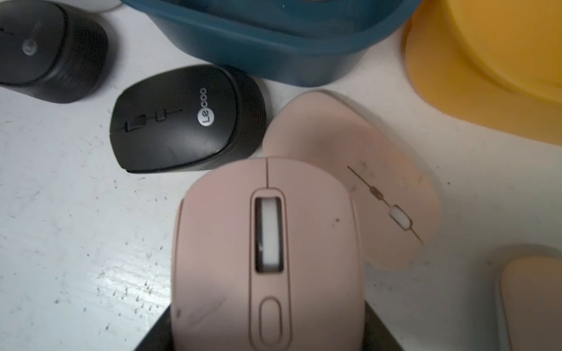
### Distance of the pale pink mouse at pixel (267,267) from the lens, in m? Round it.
0.07

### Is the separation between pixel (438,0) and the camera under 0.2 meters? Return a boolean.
true

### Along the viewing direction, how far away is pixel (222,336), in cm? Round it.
7

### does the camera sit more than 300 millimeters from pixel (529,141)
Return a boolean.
false

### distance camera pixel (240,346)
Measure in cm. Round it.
7

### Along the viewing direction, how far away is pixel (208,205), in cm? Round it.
8

